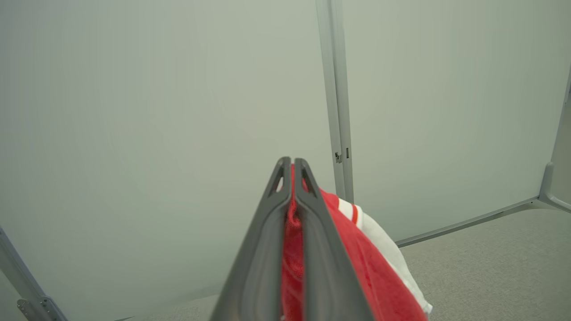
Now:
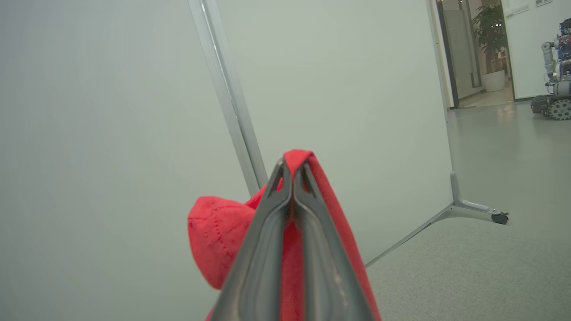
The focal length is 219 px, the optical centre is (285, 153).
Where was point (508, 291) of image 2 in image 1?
out of view
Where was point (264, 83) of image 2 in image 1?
[365, 24]
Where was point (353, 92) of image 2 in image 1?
[462, 48]
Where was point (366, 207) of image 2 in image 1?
[440, 180]
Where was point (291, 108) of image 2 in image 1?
[388, 58]
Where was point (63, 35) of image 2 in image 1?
out of view
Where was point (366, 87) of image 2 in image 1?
[479, 44]
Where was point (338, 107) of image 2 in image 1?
[441, 64]
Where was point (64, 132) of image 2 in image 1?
[171, 56]
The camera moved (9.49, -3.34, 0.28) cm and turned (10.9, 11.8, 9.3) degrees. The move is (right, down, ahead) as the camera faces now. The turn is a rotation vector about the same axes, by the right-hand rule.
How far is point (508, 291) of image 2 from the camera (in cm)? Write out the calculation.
Match in image 1: out of view, so can't triangulate
Depth ≈ 31.8 cm
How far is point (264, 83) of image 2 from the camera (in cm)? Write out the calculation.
Match in image 1: (365, 24)
Lens distortion: small
With the camera's turn undone = (365, 24) rotated by (-10.9, -11.8, -9.3) degrees = (297, 73)
Shift in x = 297 - 264 = 33 px
Pixels from centre = 297 - 285 = 12 px
Depth = (focal length · move right - pixels from centre · move ahead) / shift = (219 · 9.49 - 12 · 0.28) / 33 = (2078.31 - 3.36) / 33 = 2074.95 / 33 = 62.9 cm
